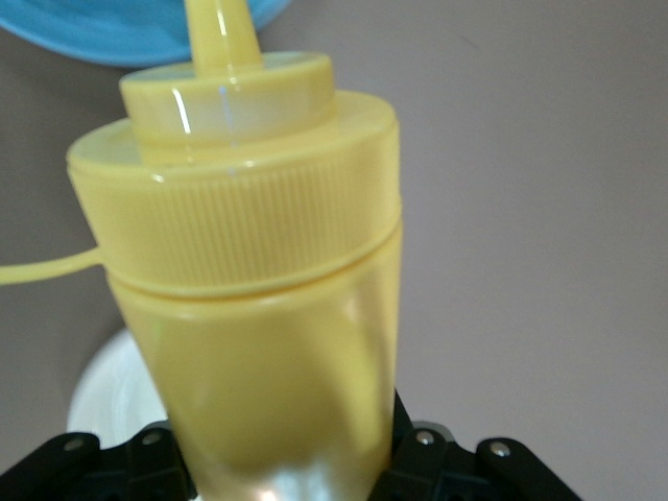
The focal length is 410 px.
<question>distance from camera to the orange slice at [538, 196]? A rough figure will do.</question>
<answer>This image doesn't seem to have an orange slice in it.</answer>
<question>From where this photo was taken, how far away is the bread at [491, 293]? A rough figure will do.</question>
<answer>I can't tell, because I don't see any bread.</answer>
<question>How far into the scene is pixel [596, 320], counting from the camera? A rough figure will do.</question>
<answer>Around 12 inches</answer>
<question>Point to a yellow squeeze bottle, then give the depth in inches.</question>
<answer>[262, 303], 3 inches</answer>
